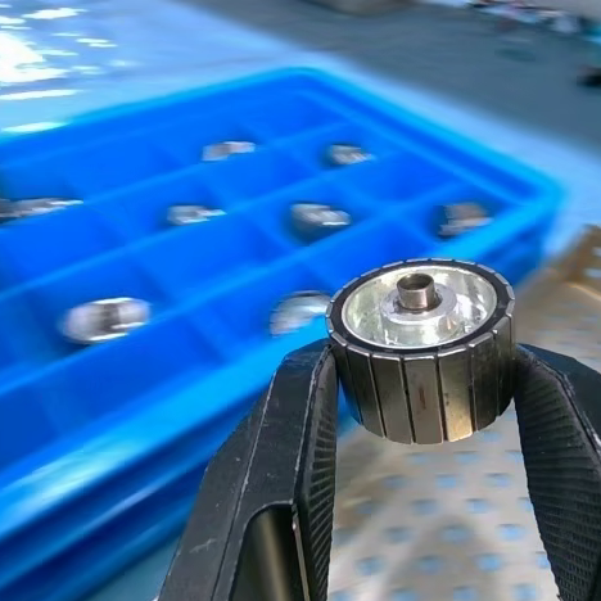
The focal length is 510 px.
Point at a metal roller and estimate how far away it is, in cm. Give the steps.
Location: (420, 348)
Endpoints: (332, 354), (513, 349)
Span in the image = √((513 − 332)² + (354 − 349)²) = 181 px
Real span ≈ 3.2 cm
Depth = focal length × real span ÷ span in the image = 510 × 3.2 ÷ 181 = 9.0 cm
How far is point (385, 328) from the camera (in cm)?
9.2
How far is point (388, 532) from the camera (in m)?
0.180
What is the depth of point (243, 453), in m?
0.065
